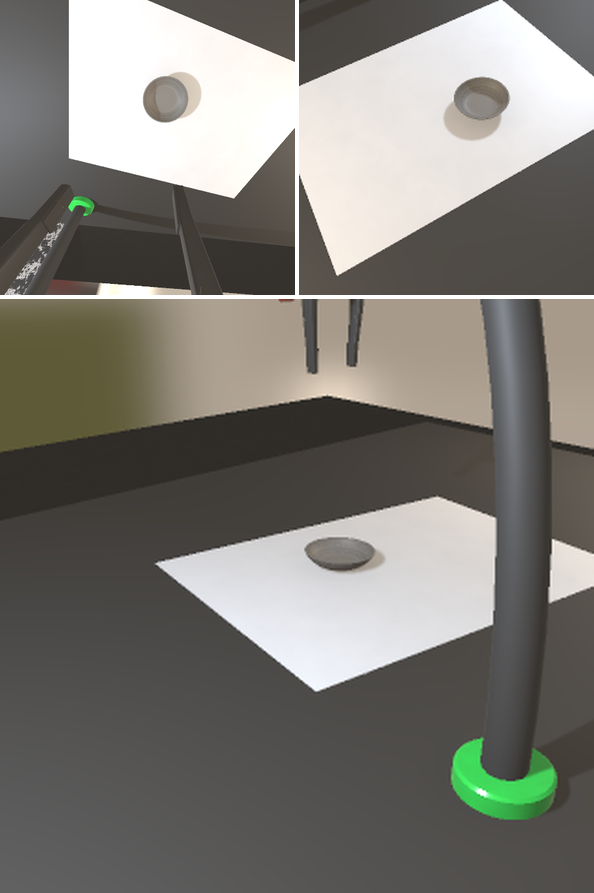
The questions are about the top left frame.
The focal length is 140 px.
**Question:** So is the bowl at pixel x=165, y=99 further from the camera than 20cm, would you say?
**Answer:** Yes.

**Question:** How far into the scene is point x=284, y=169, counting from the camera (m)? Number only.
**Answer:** 0.437

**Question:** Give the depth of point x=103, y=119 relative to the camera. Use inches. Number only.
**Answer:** 15.7

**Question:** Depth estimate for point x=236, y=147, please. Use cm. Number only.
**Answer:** 40.9

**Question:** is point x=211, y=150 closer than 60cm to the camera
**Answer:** Yes.

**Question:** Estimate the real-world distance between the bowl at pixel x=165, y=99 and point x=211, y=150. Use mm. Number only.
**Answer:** 206

